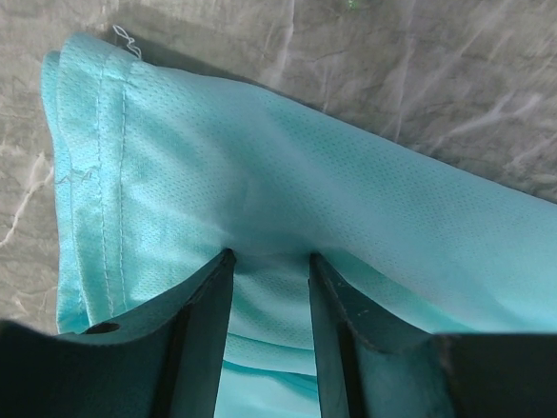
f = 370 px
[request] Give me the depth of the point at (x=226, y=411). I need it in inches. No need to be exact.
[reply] 8 inches
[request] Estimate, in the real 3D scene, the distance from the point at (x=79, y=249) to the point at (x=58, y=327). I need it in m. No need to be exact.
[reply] 0.05 meters
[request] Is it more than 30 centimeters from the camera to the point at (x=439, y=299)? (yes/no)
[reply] no
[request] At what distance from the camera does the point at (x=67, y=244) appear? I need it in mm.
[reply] 148 millimeters
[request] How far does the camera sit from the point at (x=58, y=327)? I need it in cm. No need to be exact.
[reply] 17 centimeters
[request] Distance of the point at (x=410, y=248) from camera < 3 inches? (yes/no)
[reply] no
